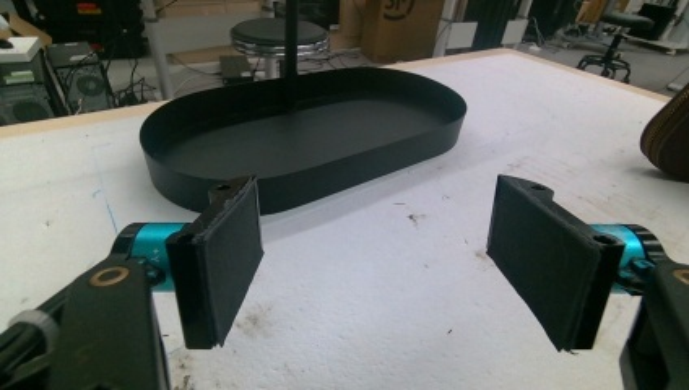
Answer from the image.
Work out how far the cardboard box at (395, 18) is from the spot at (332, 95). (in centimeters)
About 239.3 cm, straight-line.
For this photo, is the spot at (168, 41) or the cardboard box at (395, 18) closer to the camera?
The spot at (168, 41) is nearer.
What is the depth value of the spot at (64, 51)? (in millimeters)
Approximately 1348 mm.
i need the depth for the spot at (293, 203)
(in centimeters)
Its depth is about 24.5 cm.
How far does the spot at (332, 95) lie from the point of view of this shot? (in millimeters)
The camera is 398 mm from the spot at (332, 95).
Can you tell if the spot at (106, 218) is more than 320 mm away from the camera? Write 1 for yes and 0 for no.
0
